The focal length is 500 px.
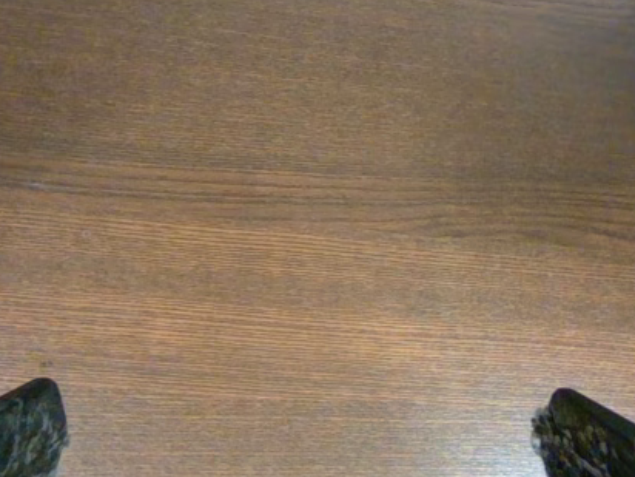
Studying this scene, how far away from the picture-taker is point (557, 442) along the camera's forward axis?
0.093 metres

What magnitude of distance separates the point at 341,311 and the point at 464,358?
7.9cm

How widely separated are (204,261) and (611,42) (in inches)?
13.05

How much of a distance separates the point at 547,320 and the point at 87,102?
1.033ft

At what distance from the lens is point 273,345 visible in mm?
287

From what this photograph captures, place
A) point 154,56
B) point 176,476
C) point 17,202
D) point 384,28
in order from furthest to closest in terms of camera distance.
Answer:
1. point 384,28
2. point 154,56
3. point 17,202
4. point 176,476

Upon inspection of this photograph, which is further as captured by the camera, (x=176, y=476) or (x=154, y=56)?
(x=154, y=56)

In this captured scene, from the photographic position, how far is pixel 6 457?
0.251 feet

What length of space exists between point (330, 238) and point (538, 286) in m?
0.135

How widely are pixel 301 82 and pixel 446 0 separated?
127 mm

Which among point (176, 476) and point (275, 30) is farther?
point (275, 30)

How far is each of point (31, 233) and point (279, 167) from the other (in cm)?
14.9

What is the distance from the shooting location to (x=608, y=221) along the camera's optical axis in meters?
0.332

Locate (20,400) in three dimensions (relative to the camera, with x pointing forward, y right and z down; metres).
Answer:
(0.080, -0.048, 0.026)

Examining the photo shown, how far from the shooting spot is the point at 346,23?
0.341 meters

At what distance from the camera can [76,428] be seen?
10.42 inches

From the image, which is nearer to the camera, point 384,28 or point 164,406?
point 164,406

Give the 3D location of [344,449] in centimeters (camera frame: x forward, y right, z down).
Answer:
(28.0, 1.5, 11.8)

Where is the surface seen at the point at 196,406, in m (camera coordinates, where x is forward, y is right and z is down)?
(0.275, -0.067, 0.092)

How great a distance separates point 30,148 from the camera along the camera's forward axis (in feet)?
0.966

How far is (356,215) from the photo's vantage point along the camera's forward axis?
12.23 inches

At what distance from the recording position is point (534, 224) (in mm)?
324

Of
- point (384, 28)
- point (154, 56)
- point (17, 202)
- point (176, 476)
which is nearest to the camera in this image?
point (176, 476)
